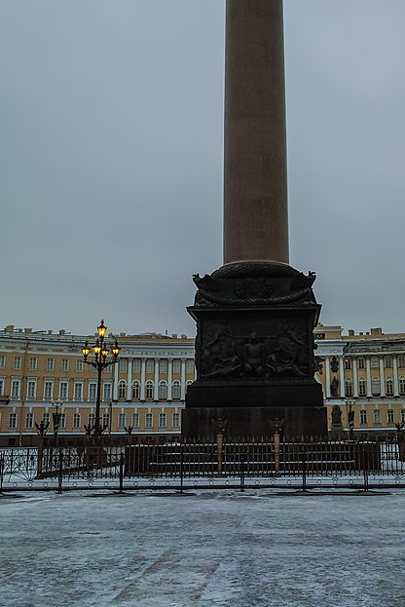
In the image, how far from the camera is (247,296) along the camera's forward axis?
24.4 meters

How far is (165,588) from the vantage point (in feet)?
23.1

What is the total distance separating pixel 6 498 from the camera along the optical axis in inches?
733

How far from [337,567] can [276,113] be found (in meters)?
20.8

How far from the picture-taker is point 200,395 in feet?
79.0

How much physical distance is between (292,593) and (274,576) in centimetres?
80

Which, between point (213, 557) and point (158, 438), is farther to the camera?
point (158, 438)

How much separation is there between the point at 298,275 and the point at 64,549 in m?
16.4

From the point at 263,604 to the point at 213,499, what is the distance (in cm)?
1042

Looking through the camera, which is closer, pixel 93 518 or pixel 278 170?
pixel 93 518

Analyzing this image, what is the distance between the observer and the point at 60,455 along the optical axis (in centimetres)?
2182

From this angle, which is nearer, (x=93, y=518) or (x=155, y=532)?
(x=155, y=532)

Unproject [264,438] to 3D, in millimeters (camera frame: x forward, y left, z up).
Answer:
(23086, -1959, -4214)

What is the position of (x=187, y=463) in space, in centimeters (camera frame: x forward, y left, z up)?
(2298, 43, -491)

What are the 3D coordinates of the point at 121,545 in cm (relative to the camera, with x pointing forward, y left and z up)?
(995, 106, -318)

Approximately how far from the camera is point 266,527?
1144cm

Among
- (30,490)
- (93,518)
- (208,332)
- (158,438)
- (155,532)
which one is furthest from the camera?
(158,438)

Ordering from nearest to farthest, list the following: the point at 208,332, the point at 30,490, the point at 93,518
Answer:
the point at 93,518, the point at 30,490, the point at 208,332

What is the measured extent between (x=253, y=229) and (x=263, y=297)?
2.69 m

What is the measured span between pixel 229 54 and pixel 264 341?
1105cm

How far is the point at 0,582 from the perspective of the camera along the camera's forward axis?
756 cm

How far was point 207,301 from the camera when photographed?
24.7m

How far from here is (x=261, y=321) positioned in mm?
24389
